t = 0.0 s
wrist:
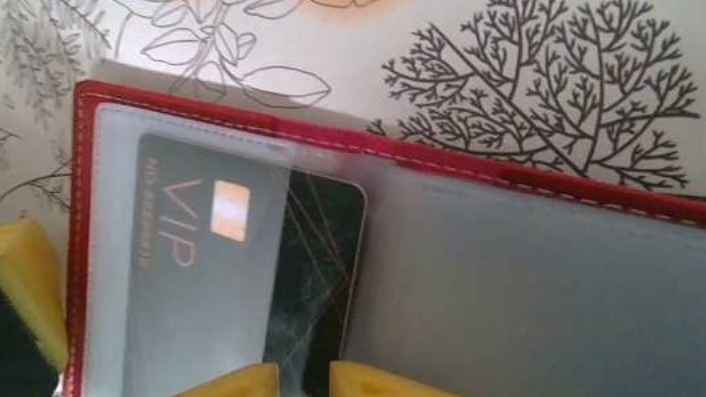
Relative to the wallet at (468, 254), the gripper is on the left.
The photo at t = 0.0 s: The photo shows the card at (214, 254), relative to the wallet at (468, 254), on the left.
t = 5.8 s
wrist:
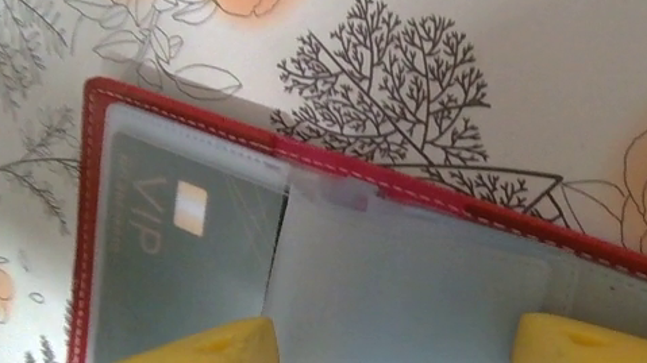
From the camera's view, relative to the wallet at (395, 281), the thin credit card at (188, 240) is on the left.
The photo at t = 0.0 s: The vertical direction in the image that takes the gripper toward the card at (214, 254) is up.
